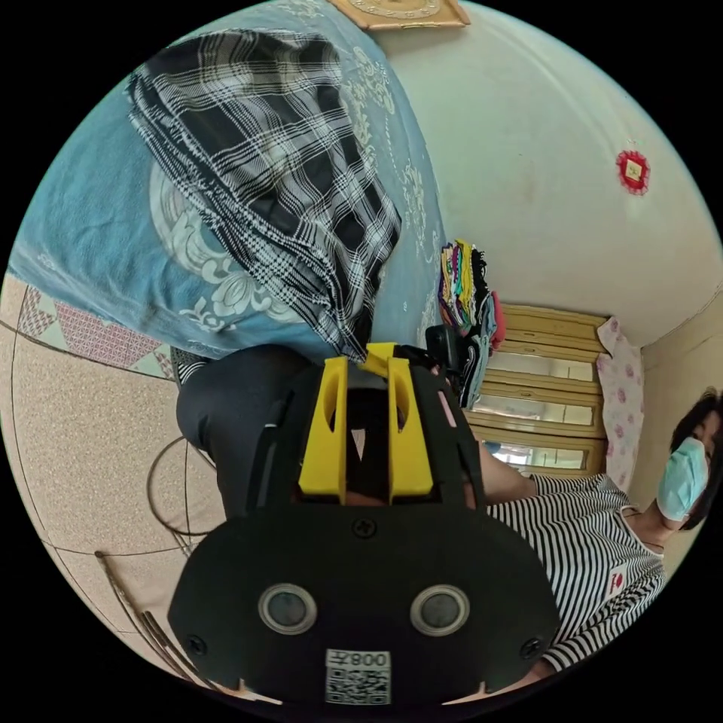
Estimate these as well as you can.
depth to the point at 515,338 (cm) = 181.5
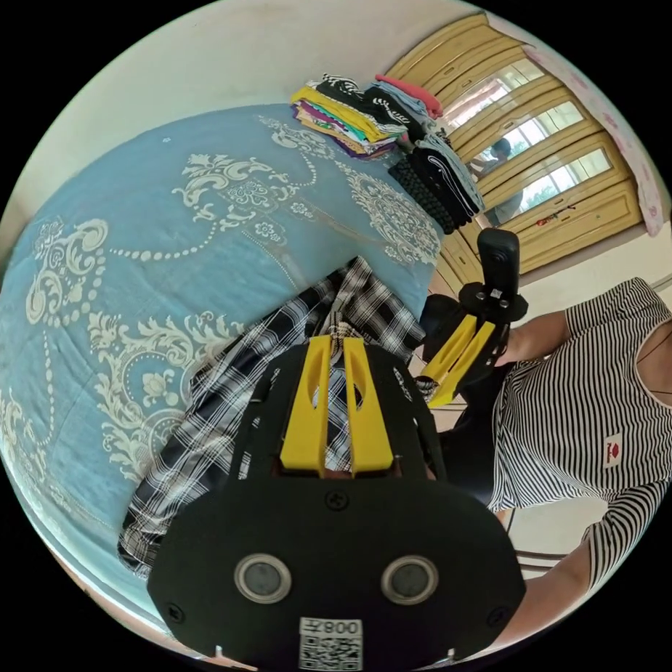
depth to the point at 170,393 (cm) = 26.9
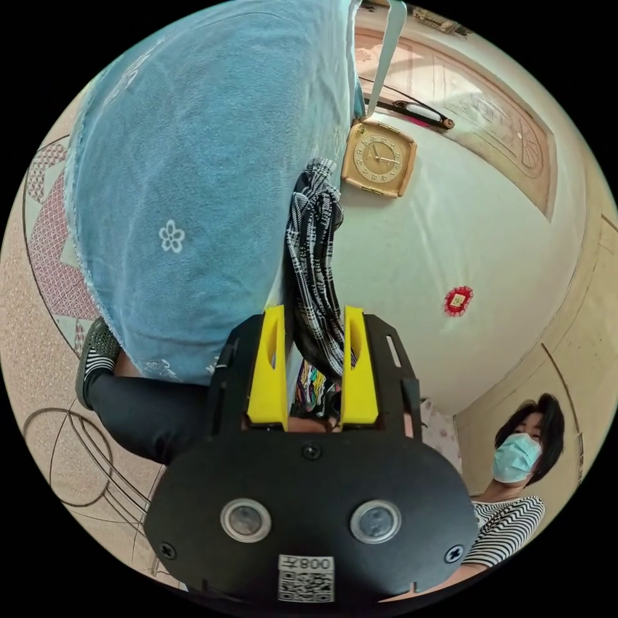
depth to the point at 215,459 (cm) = 4.3
